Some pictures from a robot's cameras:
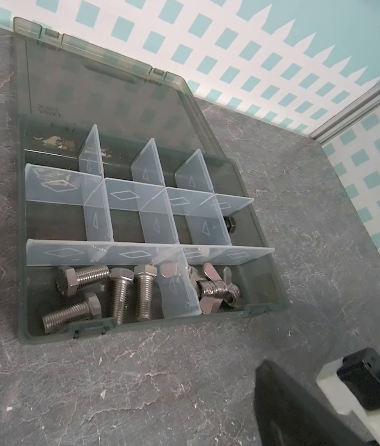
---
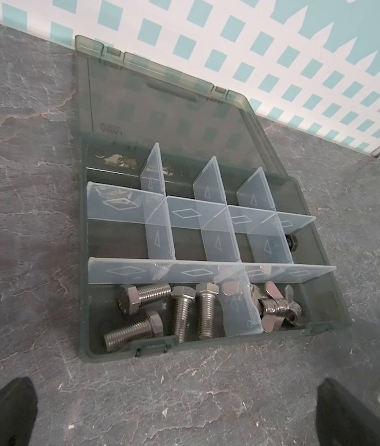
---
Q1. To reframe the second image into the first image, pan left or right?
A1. right

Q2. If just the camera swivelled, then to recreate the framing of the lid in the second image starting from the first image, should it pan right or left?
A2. left

